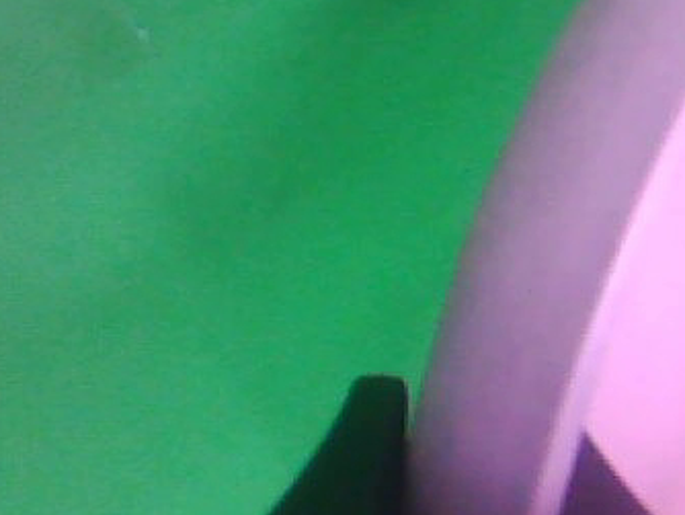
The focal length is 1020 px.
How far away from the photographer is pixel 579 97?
94 mm

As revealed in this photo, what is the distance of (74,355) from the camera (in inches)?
9.25

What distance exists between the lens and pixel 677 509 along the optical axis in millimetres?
158

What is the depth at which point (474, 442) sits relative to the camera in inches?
3.54

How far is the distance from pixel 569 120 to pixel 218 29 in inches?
5.96

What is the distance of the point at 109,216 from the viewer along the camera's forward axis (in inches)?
9.05

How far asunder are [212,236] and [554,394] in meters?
0.169

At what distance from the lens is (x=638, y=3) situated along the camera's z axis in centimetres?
9.4

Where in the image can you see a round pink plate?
(655, 204)

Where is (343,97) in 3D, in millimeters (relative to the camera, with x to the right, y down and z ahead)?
(0, -40, 255)

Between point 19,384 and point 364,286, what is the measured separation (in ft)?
0.289

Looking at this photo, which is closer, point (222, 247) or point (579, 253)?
point (579, 253)

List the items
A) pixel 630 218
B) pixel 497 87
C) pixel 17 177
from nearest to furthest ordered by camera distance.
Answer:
pixel 630 218 → pixel 17 177 → pixel 497 87

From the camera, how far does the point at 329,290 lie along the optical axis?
0.268 meters

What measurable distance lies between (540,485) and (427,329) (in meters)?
0.208

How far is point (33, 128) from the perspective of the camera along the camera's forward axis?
0.216m

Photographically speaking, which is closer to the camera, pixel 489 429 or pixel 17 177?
pixel 489 429

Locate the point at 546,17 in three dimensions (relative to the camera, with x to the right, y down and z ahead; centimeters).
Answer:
(5.8, -6.8, 28.4)
